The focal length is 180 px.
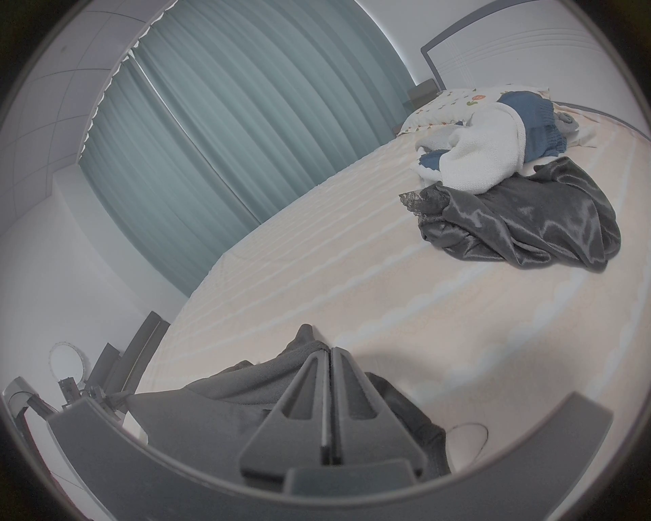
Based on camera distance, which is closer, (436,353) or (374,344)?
(436,353)

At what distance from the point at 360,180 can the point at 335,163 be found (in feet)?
2.657

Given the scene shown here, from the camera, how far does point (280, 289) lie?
1.129ft

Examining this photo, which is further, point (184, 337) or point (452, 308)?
point (184, 337)

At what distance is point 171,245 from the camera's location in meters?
1.634

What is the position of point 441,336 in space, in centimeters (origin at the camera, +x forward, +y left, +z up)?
(12.4, -9.7, -6.4)

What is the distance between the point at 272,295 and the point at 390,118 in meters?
1.536

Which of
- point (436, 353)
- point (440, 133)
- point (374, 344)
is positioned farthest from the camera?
point (440, 133)

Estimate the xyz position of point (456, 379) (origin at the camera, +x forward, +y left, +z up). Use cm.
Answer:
(9.4, -9.5, -8.6)

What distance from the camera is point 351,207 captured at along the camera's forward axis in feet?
1.482

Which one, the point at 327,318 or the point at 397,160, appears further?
the point at 397,160

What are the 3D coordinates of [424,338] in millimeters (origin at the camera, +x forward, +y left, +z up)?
(132, -85, -67)

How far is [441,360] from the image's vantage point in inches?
4.36

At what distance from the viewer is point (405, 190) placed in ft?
1.130

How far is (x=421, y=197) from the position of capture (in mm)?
177

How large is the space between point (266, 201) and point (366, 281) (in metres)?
1.432

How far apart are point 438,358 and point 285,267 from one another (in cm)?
35.2

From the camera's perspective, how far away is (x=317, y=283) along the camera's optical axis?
0.936ft

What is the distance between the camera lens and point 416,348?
0.130 m

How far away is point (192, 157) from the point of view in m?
1.181

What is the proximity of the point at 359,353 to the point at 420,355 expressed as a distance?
0.057 meters

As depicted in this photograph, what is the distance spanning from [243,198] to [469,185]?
1595 mm

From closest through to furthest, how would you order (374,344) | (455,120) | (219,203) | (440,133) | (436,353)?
(436,353), (374,344), (440,133), (455,120), (219,203)
